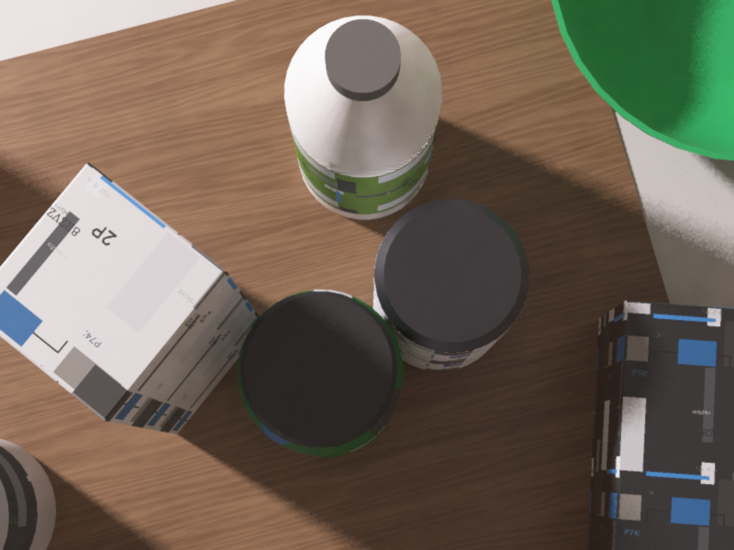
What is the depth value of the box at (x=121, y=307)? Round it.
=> About 52 centimeters.
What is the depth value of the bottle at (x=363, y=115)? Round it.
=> About 58 centimeters.
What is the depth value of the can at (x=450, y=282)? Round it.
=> About 60 centimeters.
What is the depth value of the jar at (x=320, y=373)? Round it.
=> About 58 centimeters.
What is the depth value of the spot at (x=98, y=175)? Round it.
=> About 53 centimeters.
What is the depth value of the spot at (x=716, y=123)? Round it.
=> About 72 centimeters.
